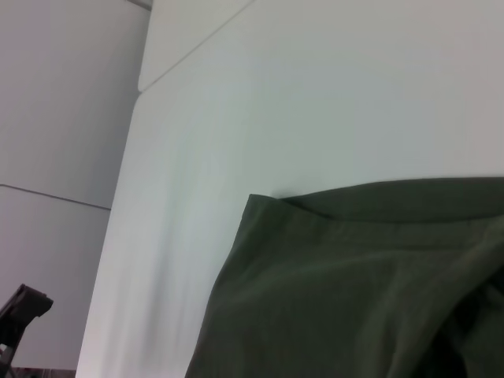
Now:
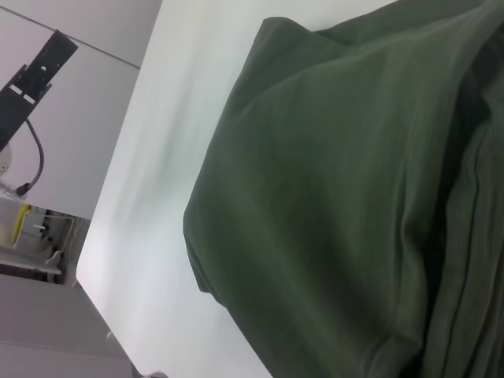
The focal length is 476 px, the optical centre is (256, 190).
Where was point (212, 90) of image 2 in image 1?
[191, 252]
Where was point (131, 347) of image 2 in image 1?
out of view
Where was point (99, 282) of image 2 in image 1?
out of view
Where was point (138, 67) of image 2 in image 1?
[107, 209]
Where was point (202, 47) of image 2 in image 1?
[174, 203]
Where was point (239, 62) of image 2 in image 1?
[216, 226]
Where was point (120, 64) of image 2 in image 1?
[88, 209]
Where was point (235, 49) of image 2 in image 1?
[210, 210]
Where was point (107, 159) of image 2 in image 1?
[82, 306]
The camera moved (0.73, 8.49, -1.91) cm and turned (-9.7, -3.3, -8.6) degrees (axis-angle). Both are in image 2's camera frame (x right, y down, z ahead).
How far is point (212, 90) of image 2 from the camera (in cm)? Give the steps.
Match in image 1: (191, 252)
Lens distortion: small
Without the rotation = (191, 252) rotated by (9.7, 3.3, 8.6) degrees = (217, 163)
Disparity in y = 163 - 90 = 73 px
Pixels from centre = 163 - 190 = -27 px
Depth = (focal length * move down - pixels from centre * move ahead) / disparity = (476 * 8.49 - (-27) * (-1.91)) / 73 = (4041.24 - 51.57) / 73 = 3989.67 / 73 = 54.7 cm
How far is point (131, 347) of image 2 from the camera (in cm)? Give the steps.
Match in image 1: out of view, so can't triangulate
Depth: about 51.9 cm
